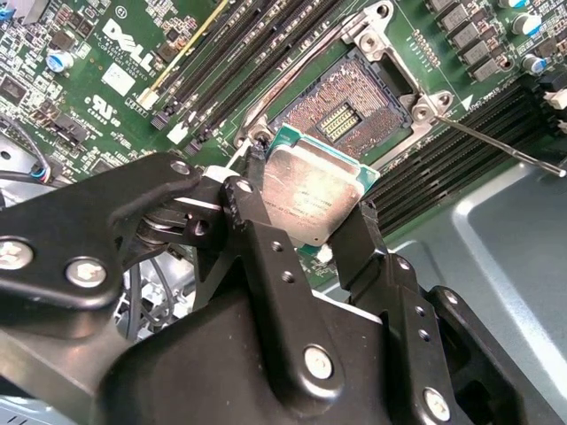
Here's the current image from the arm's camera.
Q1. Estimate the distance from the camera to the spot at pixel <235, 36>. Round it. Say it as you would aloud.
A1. Six inches.

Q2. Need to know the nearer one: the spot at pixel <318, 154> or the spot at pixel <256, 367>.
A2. The spot at pixel <256, 367>.

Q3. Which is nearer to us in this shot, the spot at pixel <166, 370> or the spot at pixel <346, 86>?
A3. The spot at pixel <166, 370>.

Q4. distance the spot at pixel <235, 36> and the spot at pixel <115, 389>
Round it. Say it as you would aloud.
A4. Six inches.

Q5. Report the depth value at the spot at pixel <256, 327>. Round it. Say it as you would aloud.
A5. Three inches.

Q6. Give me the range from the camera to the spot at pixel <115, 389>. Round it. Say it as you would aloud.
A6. Two inches.

